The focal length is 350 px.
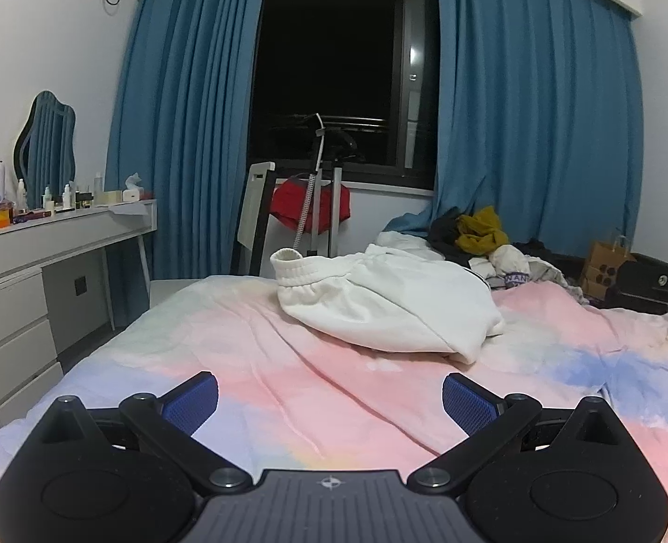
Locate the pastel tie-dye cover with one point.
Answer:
(243, 378)

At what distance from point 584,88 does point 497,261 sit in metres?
1.418

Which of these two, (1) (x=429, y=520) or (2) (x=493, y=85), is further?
(2) (x=493, y=85)

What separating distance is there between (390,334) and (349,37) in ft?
6.283

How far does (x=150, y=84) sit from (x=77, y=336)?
4.884 ft

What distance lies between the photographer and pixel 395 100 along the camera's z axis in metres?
1.798

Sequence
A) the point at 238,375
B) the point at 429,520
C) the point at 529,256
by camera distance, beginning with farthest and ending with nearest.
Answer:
the point at 529,256 → the point at 238,375 → the point at 429,520

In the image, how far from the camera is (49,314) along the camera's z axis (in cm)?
131.8

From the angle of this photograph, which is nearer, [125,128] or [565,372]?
[565,372]

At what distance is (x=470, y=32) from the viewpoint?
1.483 meters

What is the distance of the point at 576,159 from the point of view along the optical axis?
1609 mm

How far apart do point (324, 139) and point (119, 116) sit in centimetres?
125.7

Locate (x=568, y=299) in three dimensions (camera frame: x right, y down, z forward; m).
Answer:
(0.556, 0.057, 0.688)

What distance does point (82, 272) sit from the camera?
1586mm

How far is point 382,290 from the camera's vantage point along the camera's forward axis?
21.77 inches

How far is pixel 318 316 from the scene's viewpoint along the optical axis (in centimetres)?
54.5

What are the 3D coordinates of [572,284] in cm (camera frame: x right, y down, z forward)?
(126.9, 5.1, 153.9)

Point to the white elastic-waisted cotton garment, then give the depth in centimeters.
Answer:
(388,308), 52.6 centimeters

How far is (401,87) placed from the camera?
5.822ft
